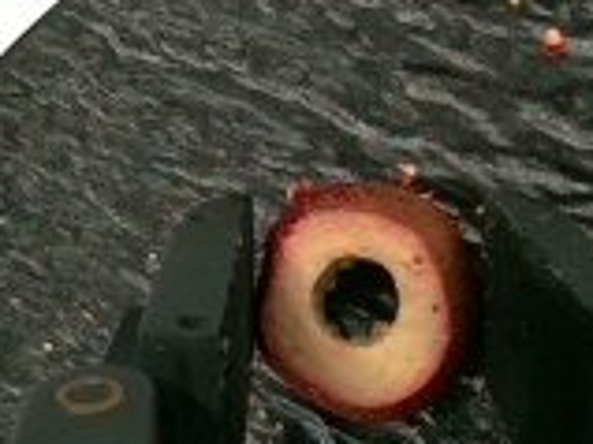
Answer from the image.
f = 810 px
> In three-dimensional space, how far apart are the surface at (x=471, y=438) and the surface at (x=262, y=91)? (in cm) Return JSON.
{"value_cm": 5.8}
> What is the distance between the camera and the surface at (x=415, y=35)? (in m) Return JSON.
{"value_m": 0.113}
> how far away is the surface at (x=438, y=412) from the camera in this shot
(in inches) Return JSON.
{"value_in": 4.5}
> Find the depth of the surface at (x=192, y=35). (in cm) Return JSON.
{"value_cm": 12.2}
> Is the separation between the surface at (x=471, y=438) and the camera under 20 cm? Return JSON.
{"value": true}
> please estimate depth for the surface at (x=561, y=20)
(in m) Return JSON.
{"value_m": 0.106}
